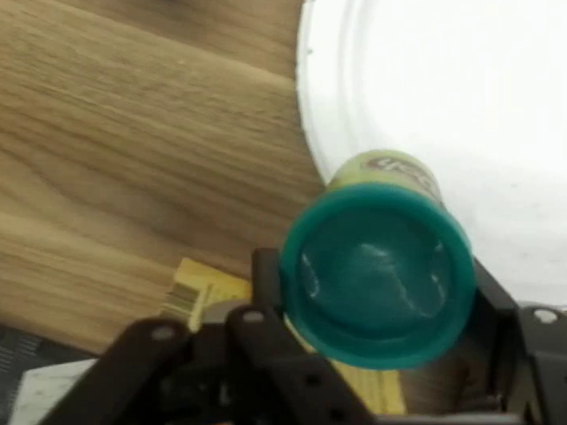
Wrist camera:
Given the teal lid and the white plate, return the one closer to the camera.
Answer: The teal lid
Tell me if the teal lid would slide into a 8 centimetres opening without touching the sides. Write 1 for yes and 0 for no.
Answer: 1
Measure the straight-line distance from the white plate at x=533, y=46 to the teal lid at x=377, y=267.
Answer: Approximately 14.6 centimetres
